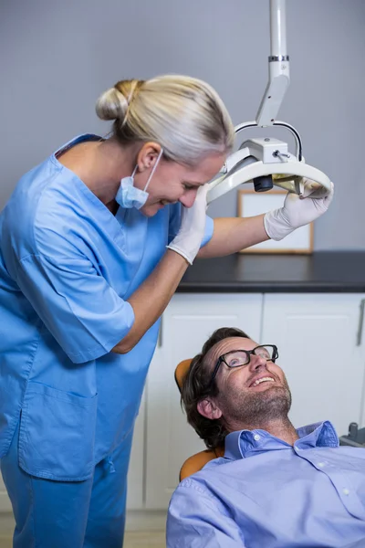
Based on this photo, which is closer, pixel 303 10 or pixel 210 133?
pixel 210 133

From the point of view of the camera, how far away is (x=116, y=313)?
52.8 inches

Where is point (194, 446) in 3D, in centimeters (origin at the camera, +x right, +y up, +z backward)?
(4, -61, -236)

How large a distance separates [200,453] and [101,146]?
0.79 meters

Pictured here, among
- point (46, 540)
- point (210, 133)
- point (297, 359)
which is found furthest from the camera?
point (297, 359)

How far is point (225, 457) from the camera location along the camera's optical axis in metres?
1.58

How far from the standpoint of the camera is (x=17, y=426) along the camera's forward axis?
1472mm

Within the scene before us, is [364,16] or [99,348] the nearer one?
[99,348]

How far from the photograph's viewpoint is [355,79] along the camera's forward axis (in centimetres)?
260

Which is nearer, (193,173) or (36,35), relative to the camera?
(193,173)

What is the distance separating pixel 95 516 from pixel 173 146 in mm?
1018

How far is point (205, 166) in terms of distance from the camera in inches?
50.0

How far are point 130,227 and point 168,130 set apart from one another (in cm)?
33

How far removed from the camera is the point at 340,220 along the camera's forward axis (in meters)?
2.72

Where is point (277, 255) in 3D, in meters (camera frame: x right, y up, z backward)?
(0.38, 0.07, -2.66)

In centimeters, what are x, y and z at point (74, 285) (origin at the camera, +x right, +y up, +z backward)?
(-21, -2, -129)

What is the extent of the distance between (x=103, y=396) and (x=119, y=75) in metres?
1.39

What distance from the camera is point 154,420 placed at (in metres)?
2.31

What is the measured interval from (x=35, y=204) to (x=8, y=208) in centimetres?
7

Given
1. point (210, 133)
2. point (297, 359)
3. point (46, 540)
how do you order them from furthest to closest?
point (297, 359) > point (46, 540) > point (210, 133)

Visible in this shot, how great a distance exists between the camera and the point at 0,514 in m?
2.44

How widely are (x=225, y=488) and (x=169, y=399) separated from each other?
90 centimetres

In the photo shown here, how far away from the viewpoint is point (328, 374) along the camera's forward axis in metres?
2.37
